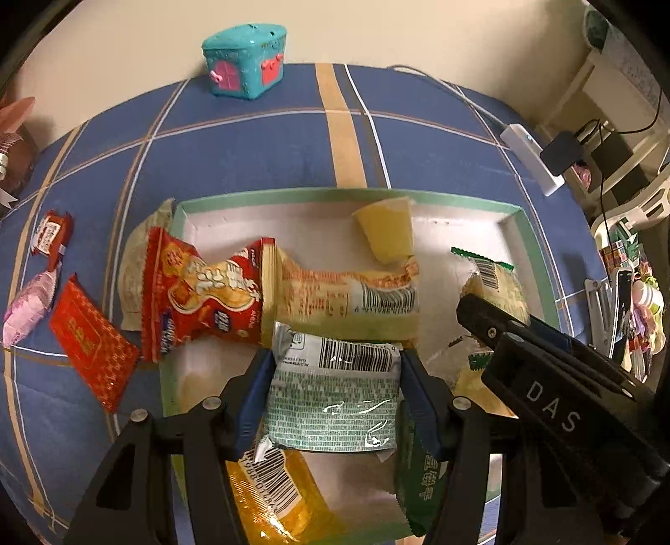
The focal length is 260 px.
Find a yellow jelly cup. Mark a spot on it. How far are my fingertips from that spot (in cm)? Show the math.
Where the fingertips would meet: at (333, 355), depth ≈ 13.1 cm
Yellow jelly cup: at (387, 235), depth ≈ 16.2 cm
Ahead = object depth - fingertip depth = 16.2 - 13.1 = 3.1 cm
Right of the fingertips ≈ 3.5 cm
Down from the fingertips ≈ -6.9 cm
Distance = √(ahead² + right² + down²) = √(3.1² + 3.5² + (-6.9)²) = 8.3 cm
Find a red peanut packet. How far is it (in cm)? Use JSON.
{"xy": [197, 294], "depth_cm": 11.6}
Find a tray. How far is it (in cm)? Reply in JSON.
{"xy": [538, 260], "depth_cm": 18.1}
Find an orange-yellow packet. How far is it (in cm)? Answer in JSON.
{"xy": [272, 491], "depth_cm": 9.5}
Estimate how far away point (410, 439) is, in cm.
11.5
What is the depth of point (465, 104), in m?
0.294
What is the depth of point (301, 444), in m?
0.089
